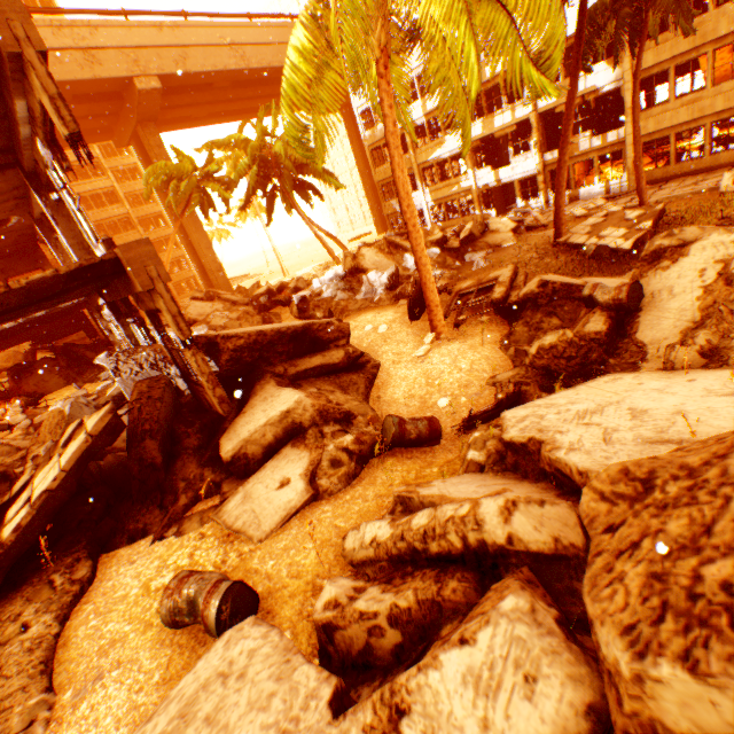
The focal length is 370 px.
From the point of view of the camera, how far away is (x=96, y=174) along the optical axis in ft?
148

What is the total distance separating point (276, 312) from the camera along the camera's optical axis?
17344 mm

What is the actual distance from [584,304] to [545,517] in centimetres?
577

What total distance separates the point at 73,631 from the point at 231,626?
2470mm

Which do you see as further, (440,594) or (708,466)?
(440,594)

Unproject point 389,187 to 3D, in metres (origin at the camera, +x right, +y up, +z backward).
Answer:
(2.70, 21.69, -44.34)

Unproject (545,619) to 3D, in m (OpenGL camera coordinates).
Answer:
(0.97, -1.38, -2.00)

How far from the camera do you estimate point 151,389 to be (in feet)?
22.7

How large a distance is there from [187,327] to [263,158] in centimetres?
2477

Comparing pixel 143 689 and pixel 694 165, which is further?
pixel 694 165

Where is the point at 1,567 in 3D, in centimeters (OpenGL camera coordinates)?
(-482, -264, -485)

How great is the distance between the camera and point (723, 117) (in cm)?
1780

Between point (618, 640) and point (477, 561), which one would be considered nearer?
point (618, 640)

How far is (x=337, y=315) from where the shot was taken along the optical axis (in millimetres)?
14727

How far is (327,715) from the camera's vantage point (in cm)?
213

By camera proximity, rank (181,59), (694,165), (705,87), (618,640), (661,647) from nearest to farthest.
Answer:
(661,647)
(618,640)
(705,87)
(694,165)
(181,59)

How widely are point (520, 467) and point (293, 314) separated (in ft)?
43.5

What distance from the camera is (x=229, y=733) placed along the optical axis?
230 centimetres

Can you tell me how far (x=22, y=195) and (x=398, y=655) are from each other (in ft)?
44.7

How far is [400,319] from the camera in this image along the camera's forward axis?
37.5 ft

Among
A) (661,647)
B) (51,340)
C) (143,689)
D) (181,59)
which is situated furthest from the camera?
(181,59)

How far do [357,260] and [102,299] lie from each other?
1040 cm

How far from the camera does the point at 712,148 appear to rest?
65.6 feet
